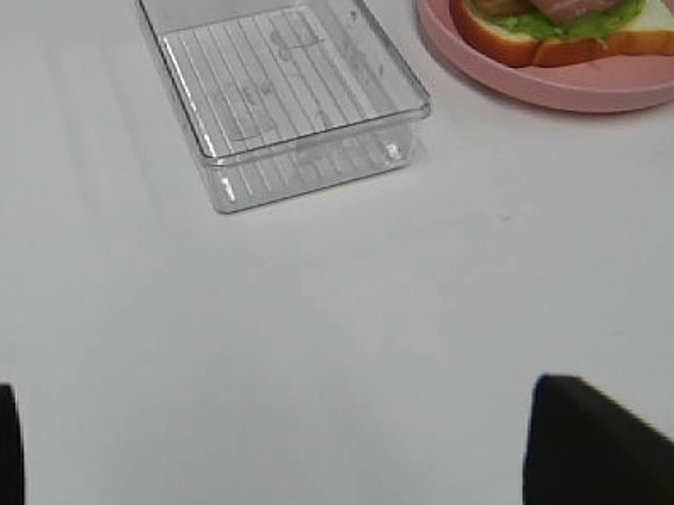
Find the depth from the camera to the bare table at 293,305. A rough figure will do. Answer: ~436 mm
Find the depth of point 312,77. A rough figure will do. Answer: ~549 mm
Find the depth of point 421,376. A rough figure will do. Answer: ~414 mm
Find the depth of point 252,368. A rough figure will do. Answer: ~412 mm
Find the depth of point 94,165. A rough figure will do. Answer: ~492 mm
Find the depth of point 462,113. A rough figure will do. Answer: ~535 mm
